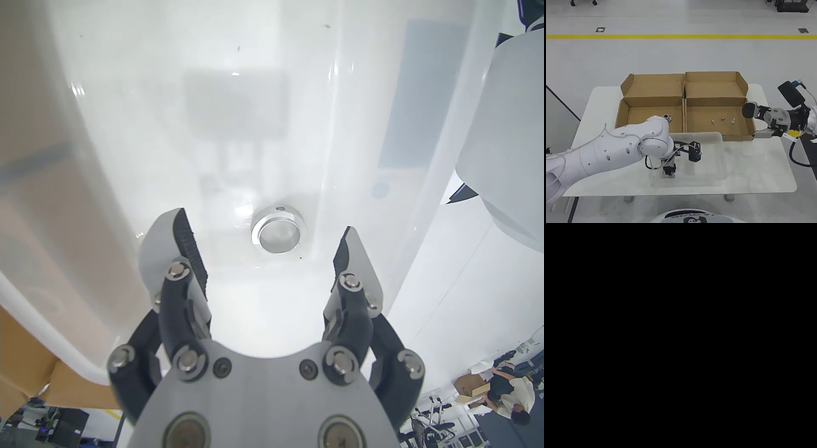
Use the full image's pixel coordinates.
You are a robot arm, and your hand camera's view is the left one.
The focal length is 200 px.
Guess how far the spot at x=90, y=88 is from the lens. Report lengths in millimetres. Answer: 119 millimetres
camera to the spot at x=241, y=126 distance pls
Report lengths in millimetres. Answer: 141 millimetres
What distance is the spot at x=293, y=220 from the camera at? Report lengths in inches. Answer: 6.9 inches
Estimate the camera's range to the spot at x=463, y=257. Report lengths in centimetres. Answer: 128.3 centimetres
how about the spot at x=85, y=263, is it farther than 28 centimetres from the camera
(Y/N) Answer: N
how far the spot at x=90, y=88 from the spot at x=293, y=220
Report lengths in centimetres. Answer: 16.9 centimetres
